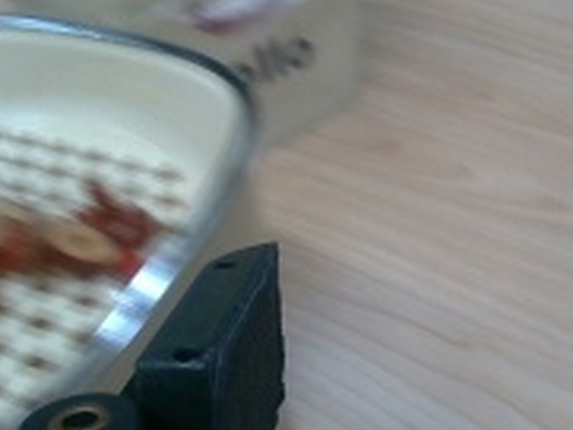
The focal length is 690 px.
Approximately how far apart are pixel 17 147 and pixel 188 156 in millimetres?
57

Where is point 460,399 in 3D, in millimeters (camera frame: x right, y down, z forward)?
(65, 69, 248)

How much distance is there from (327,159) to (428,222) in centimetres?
6.9

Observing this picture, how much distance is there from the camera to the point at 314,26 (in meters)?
0.34

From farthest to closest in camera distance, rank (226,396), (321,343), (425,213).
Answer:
(425,213) → (321,343) → (226,396)

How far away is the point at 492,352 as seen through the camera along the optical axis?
0.26 metres

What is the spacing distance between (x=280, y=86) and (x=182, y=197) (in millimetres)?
169

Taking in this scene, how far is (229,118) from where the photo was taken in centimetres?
17.8

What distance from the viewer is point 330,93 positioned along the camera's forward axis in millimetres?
373

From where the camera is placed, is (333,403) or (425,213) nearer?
(333,403)

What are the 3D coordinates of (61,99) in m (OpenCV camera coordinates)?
(-0.068, -0.035, 0.223)

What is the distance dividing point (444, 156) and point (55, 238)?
22.7 centimetres

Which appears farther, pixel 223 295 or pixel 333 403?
pixel 333 403

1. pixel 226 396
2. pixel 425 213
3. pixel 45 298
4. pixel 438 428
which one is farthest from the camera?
pixel 425 213

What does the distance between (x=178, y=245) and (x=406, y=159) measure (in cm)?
22.6

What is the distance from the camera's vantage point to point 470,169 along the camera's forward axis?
1.117 ft

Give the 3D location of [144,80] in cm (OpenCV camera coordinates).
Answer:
(-4.0, -3.8, 20.5)

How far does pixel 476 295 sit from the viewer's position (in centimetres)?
28.1

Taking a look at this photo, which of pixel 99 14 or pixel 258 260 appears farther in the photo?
pixel 99 14

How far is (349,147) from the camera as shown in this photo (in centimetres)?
36.5

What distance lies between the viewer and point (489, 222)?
0.31 meters

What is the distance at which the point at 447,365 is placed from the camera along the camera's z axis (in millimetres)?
259

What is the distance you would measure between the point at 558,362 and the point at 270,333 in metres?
0.20
